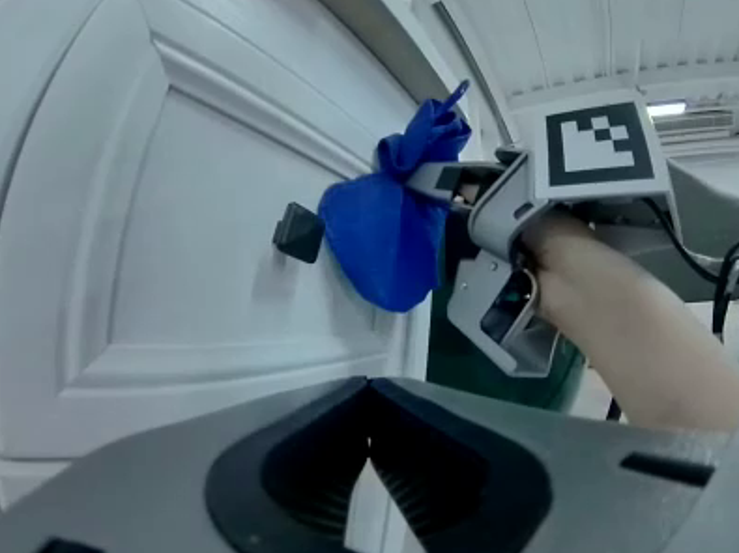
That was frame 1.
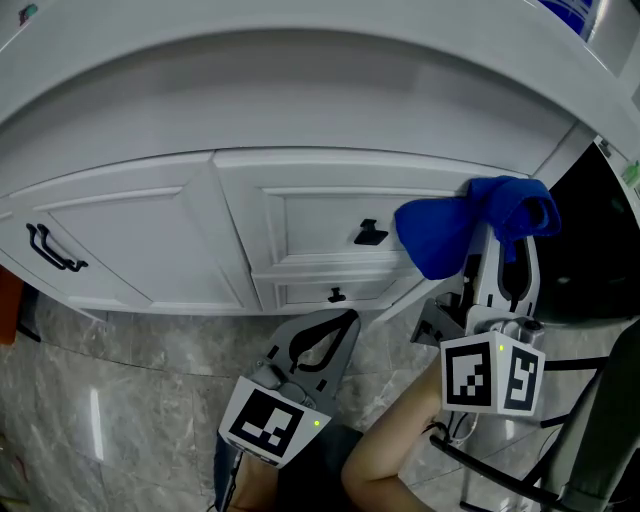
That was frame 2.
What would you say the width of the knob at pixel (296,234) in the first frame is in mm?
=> 29 mm
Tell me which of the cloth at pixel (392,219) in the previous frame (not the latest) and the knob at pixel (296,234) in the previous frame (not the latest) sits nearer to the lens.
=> the knob
